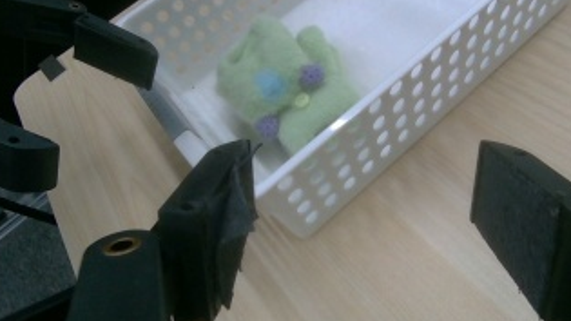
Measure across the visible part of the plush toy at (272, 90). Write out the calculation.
True size ~ 8.1 cm
Opposite edges: (243, 118), (325, 42)
Apparent size = sqrt((325 - 243)**2 + (118 - 42)**2) = 112 px
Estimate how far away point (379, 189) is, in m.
0.252
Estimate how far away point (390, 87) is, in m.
0.193
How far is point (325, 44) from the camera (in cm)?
28.6
